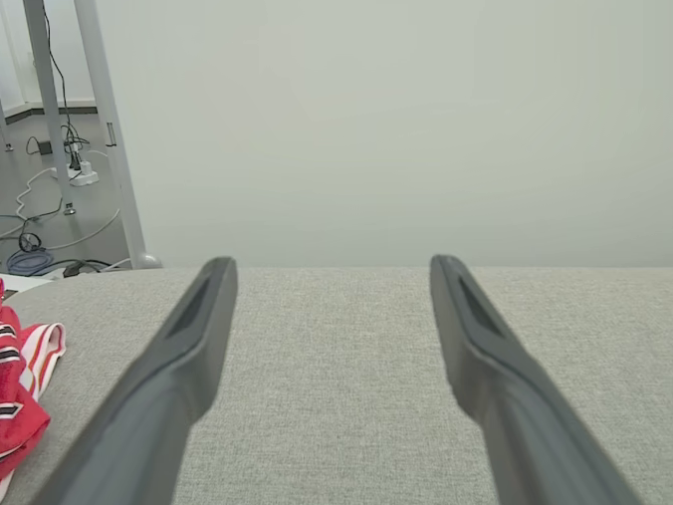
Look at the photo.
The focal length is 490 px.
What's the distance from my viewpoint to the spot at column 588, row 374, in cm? 33.7cm
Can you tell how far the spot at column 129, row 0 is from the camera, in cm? 58.9cm
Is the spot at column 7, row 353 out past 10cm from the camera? Yes
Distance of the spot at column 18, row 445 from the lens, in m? 0.255m
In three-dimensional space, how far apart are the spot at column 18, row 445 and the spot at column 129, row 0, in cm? 54.9cm
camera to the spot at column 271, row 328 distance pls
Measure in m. 0.390m
